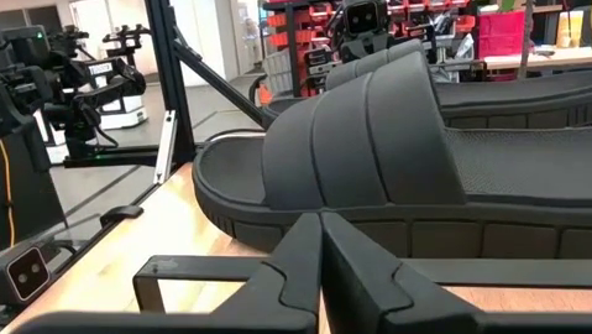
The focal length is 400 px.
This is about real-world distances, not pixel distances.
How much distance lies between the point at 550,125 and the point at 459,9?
194.7 cm

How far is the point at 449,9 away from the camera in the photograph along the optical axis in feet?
6.423

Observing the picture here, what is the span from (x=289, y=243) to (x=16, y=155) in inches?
93.89

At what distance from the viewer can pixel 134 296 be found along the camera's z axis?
397 millimetres

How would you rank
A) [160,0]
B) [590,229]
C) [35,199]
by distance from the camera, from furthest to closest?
[35,199], [160,0], [590,229]

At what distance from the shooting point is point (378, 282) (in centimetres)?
6.7

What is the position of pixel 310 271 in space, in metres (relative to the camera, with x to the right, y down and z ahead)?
(0.002, 0.018, 0.071)

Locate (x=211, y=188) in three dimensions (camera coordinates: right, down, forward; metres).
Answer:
(-0.044, 0.011, 0.209)

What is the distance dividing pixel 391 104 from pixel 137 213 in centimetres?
49.6

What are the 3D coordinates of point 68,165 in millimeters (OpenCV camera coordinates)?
(-476, -4, 813)

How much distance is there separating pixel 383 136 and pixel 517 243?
68mm

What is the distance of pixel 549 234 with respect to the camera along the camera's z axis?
6.24 inches

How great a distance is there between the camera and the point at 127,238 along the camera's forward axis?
512mm

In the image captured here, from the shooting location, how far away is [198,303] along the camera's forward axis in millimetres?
378

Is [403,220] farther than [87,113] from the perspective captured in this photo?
No

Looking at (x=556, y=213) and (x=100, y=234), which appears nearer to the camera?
(x=556, y=213)

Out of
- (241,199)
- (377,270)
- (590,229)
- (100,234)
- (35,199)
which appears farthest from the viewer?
(35,199)

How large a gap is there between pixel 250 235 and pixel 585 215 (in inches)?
5.29

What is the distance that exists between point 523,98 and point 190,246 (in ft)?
1.223

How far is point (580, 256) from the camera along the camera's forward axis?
0.518 feet

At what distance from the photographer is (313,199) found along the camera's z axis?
0.172 m

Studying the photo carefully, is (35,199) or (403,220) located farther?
(35,199)

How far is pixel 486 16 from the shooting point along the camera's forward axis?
2055 millimetres
